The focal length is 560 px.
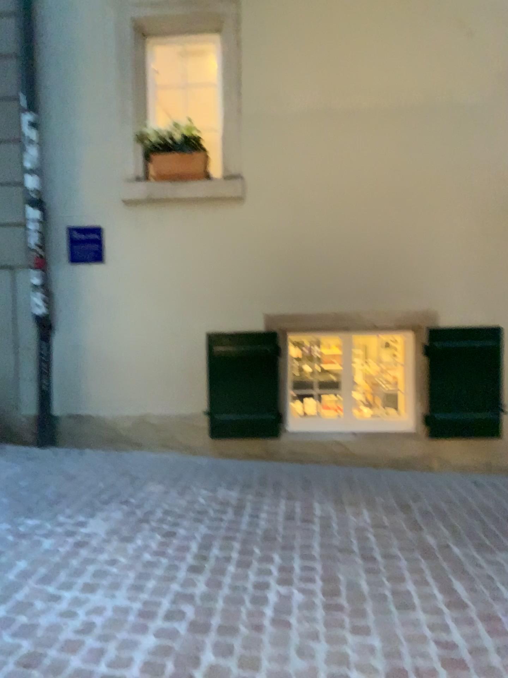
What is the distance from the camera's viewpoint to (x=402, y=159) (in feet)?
13.7

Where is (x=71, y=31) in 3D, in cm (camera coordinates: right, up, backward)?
(-136, 224, -423)

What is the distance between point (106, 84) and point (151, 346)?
2015mm

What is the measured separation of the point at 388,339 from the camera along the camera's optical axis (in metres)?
4.38

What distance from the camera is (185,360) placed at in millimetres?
4398

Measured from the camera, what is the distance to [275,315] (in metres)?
4.33

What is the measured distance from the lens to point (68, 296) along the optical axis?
4406mm

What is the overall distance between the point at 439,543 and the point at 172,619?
58.6 inches

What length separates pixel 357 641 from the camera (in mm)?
2158

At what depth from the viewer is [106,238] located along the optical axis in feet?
14.3

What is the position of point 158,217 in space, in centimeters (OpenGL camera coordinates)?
(-72, 87, -432)

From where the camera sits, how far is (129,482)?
3645mm

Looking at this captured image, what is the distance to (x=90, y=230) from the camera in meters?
4.34

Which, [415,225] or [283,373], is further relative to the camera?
[283,373]

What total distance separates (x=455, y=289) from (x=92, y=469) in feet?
9.60

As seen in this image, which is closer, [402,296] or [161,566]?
[161,566]

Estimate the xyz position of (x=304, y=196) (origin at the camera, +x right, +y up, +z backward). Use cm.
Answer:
(39, 102, -425)

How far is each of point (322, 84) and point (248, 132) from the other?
0.64 metres

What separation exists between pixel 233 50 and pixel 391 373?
8.93 ft

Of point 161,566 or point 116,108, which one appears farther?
point 116,108

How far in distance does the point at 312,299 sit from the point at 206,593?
2433 mm
